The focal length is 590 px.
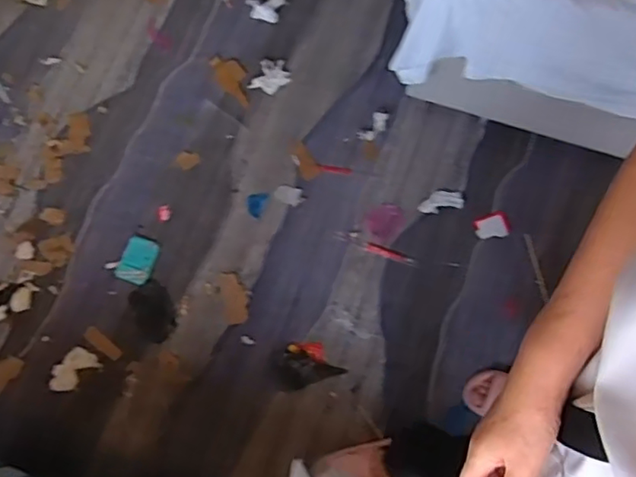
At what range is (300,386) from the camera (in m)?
1.268

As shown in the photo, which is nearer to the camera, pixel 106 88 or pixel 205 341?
pixel 205 341

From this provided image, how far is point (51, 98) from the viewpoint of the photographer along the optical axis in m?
1.515

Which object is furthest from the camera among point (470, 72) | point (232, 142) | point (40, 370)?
point (232, 142)

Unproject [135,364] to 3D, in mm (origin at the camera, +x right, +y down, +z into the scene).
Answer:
(-405, 280, 1303)

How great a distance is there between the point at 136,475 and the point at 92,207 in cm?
61.4

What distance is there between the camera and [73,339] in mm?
1329

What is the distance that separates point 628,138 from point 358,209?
0.595m

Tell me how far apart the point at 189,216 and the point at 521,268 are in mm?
783

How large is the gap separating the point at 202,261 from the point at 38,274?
1.240 feet

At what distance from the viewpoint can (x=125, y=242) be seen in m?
1.382

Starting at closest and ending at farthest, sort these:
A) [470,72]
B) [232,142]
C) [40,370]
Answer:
[470,72], [40,370], [232,142]

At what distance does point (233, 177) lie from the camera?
1.420 m

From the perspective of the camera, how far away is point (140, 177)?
1416 millimetres

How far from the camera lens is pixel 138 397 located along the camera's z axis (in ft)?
4.164

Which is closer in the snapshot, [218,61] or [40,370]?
[40,370]

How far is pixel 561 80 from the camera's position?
1.165 metres

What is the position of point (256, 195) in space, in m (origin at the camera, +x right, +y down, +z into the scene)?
(-0.146, -0.101, 1.407)

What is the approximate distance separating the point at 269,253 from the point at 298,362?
0.262m

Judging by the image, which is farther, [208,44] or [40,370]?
[208,44]

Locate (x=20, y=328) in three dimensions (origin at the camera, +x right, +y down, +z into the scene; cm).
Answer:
(-67.5, 20.4, 133.9)

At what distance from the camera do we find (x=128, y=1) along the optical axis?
5.227 ft

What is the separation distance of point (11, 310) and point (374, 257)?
84.0 centimetres
